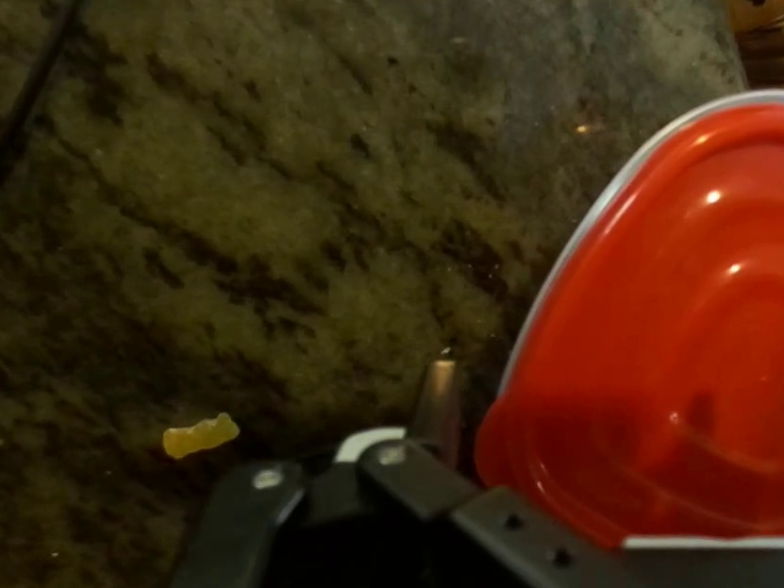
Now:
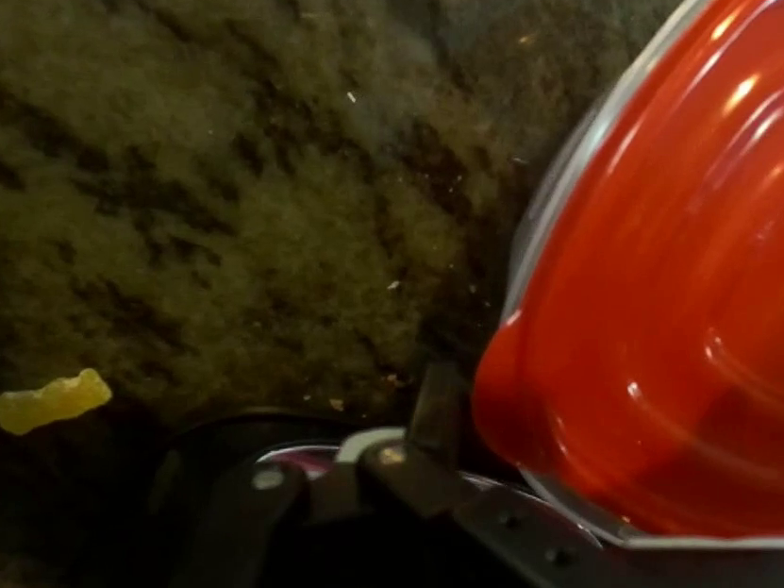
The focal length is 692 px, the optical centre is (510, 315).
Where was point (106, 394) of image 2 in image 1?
[235, 431]
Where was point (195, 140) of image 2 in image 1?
[296, 248]
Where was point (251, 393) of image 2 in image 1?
[338, 432]
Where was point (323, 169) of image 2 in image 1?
[389, 264]
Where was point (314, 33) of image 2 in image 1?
[381, 166]
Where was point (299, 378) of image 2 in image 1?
[374, 421]
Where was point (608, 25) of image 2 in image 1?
[619, 139]
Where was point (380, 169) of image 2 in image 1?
[433, 262]
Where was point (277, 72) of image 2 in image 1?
[354, 196]
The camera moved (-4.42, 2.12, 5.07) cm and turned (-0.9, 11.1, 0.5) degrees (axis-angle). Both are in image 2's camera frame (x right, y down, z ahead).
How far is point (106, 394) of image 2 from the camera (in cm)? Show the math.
In image 1: (235, 431)
Lens distortion: small
Without the rotation = (235, 431) rotated by (0.9, -11.1, -0.5) degrees = (67, 435)
Disparity in y = 435 - 394 = 41 px
Pixels from centre = 435 - 315 = 120 px
Depth = (focal length * move down - pixels from centre * move ahead) / disparity = (692 * 2.12 - 120 * 5.07) / 41 = (1467.04 - 608.4) / 41 = 858.64 / 41 = 20.9 cm
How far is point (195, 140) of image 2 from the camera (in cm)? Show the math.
In image 1: (296, 248)
Lens distortion: small
Without the rotation = (296, 248) rotated by (0.9, -11.1, -0.5) degrees = (136, 233)
Disparity in y = 233 - 140 = 93 px
Pixels from centre = 233 - 315 = -82 px
Depth = (focal length * move down - pixels from centre * move ahead) / disparity = (692 * 2.12 - (-82) * 5.07) / 93 = (1467.04 - (-415.74)) / 93 = 1882.78 / 93 = 20.2 cm
